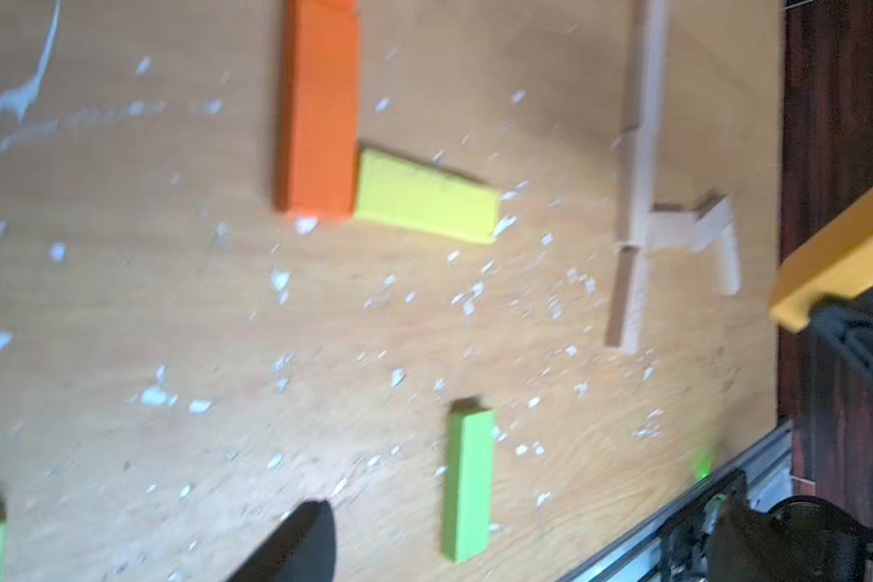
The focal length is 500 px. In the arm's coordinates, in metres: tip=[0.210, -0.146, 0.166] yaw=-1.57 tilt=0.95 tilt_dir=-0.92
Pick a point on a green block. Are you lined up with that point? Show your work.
Green block: at (471, 421)
Spot straight below the gripper: (218, 392)
Gap right in the image ≈ 0.127 m
Gap up in the image ≈ -0.035 m
Image right, in the arm's axes = (cos(yaw), sin(yaw)) = (cos(-1.57), sin(-1.57)) = (0.001, -1.000)
Image up, in the arm's axes = (-sin(yaw), cos(yaw)) = (1.000, 0.001)
Move = gap right * image right + gap up * image up = 0.127 * (0.001, -1.000) + (-0.035) * (1.000, 0.001) = (-0.035, -0.127) m
New position = tip + move = (0.210, -0.146) + (-0.035, -0.127) = (0.175, -0.273) m
Length of the move = sqrt((-0.035)^2 + (-0.127)^2) = 0.132 m
Lined up (within 0.02 m)? 0.132 >= 0.02, so no
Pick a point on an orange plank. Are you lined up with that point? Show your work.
Orange plank: at (323, 28)
Spot straight below the gripper: (218, 392)
Gap right in the image ≈ 0.033 m
Gap up in the image ≈ 0.145 m
Image right, in the arm's axes = (cos(yaw), sin(yaw)) = (cos(-1.57), sin(-1.57)) = (0.001, -1.000)
Image up, in the arm's axes = (-sin(yaw), cos(yaw)) = (1.000, 0.001)
Move = gap right * image right + gap up * image up = 0.033 * (0.001, -1.000) + 0.145 * (1.000, 0.001) = (0.145, -0.033) m
New position = tip + move = (0.210, -0.146) + (0.145, -0.033) = (0.355, -0.179) m
Length of the move = sqrt(0.145^2 + (-0.033)^2) = 0.149 m
Lined up (within 0.02 m)? 0.149 >= 0.02, so no
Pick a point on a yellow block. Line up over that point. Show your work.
Yellow block: at (867, 245)
Spot straight below the gripper: (218, 392)
Gap right in the image ≈ 0.136 m
Gap up in the image ≈ 0.053 m
Image right, in the arm's axes = (cos(yaw), sin(yaw)) = (cos(-1.57), sin(-1.57)) = (0.001, -1.000)
Image up, in the arm's axes = (-sin(yaw), cos(yaw)) = (1.000, 0.001)
Move = gap right * image right + gap up * image up = 0.136 * (0.001, -1.000) + 0.053 * (1.000, 0.001) = (0.053, -0.136) m
New position = tip + move = (0.210, -0.146) + (0.053, -0.136) = (0.263, -0.282) m
Length of the move = sqrt(0.053^2 + (-0.136)^2) = 0.146 m
Lined up to begin with (within 0.02 m)? 0.146 >= 0.02, so no
